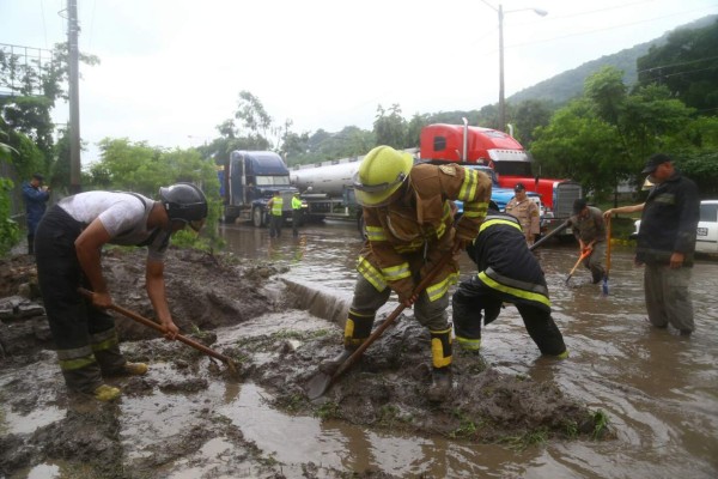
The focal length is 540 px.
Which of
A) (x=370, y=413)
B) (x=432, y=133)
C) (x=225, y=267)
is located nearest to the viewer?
(x=370, y=413)

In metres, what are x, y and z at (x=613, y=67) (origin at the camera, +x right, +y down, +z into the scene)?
(7.68, -5.18, 16.44)

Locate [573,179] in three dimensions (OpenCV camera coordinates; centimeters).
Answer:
(686, -193, 1739)

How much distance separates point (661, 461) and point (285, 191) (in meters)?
17.0

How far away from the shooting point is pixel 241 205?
74.8 ft

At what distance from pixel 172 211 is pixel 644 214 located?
14.5 ft

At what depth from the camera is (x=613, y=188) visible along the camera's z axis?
17.7 metres

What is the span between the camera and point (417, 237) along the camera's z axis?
3.69 meters

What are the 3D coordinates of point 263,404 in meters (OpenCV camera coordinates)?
(-0.65, 1.12, 3.71)

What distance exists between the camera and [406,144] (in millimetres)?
35875

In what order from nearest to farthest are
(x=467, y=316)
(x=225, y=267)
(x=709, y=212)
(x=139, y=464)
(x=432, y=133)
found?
1. (x=139, y=464)
2. (x=467, y=316)
3. (x=225, y=267)
4. (x=709, y=212)
5. (x=432, y=133)

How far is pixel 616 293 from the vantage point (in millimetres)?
7602

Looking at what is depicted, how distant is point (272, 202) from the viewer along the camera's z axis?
57.1 ft

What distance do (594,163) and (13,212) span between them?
16984 mm

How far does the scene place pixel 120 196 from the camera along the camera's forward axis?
3660 mm

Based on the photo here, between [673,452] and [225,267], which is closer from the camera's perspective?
[673,452]

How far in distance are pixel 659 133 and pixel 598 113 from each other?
1.87 m

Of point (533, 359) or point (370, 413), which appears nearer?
point (370, 413)

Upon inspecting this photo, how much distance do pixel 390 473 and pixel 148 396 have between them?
193cm

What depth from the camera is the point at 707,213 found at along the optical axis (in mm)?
11477

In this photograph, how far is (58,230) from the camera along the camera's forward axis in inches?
140

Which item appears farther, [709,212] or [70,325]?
[709,212]

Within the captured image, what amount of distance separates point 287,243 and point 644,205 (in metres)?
11.0
